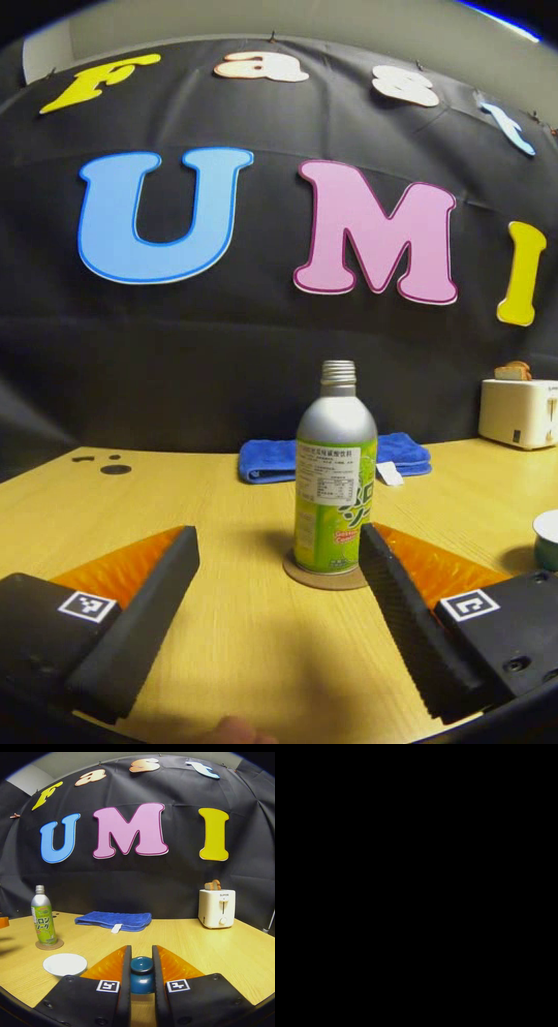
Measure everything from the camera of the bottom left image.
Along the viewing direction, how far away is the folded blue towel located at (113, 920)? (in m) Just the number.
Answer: 0.575
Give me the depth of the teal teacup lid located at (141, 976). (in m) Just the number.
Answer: 0.088
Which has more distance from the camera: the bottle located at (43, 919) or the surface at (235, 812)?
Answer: surface at (235, 812)
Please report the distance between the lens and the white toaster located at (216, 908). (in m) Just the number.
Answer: 0.406
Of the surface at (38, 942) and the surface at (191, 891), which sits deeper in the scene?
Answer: surface at (191, 891)
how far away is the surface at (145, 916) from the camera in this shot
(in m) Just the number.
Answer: 0.622
